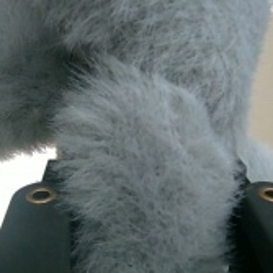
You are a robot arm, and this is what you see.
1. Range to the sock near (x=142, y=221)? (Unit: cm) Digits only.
7.2
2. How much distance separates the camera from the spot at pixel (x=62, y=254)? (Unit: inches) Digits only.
2.3
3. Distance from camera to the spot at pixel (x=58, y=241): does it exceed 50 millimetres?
yes
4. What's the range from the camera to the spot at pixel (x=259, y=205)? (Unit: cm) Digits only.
7.5
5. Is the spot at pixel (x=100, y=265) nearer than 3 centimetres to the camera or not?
no
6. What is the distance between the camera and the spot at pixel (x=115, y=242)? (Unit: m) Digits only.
0.071
